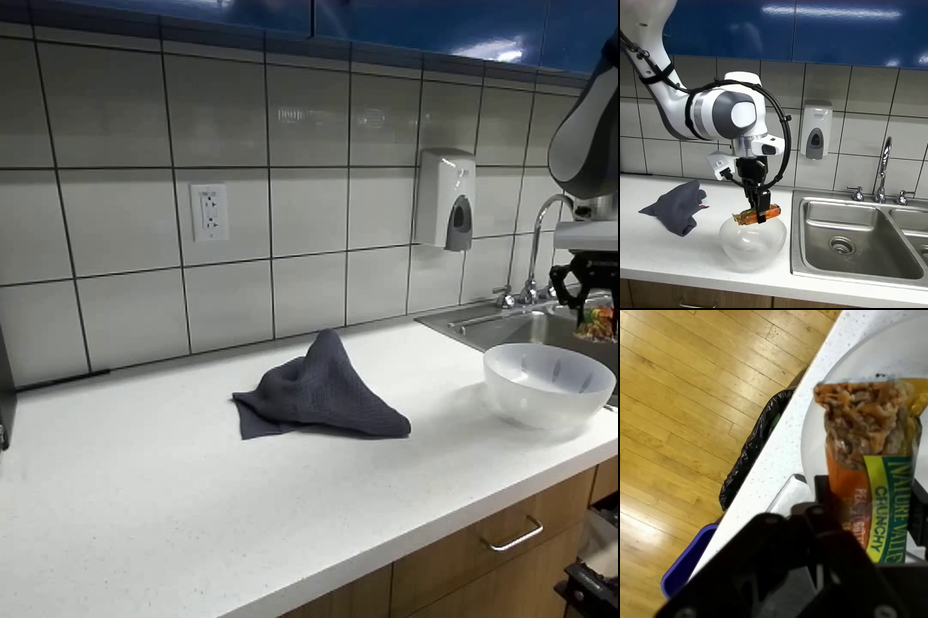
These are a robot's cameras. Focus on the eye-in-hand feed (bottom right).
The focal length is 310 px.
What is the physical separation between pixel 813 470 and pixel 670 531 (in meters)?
1.378

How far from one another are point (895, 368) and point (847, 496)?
202 millimetres

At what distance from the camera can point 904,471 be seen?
0.132 m

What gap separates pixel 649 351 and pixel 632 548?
0.964 metres

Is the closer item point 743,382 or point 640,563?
point 743,382

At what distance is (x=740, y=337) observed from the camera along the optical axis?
3.666ft

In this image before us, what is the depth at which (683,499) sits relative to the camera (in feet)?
4.803

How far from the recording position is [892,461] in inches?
5.16

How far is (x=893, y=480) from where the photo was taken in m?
0.132

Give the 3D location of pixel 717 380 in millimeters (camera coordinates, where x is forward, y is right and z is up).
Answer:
(1199, -207, 312)

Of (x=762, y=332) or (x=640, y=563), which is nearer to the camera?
(x=762, y=332)

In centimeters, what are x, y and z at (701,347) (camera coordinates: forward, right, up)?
(115.7, -25.6, 41.6)

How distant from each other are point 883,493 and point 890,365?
0.649ft

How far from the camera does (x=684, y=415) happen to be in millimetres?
1285

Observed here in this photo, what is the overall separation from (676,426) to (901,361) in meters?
1.144

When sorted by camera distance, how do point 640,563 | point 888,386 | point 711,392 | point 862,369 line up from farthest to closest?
point 640,563
point 711,392
point 862,369
point 888,386

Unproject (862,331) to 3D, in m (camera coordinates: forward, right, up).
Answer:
(0.285, 0.083, 0.123)

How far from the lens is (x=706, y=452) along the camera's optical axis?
1343 mm

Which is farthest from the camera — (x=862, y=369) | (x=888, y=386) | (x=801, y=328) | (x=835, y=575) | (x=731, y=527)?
(x=801, y=328)

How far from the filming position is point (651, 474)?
1427 millimetres

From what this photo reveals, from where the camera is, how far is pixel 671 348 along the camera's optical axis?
117.6 cm

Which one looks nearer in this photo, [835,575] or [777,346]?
[835,575]

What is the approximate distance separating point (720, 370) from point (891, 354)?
97.8 centimetres
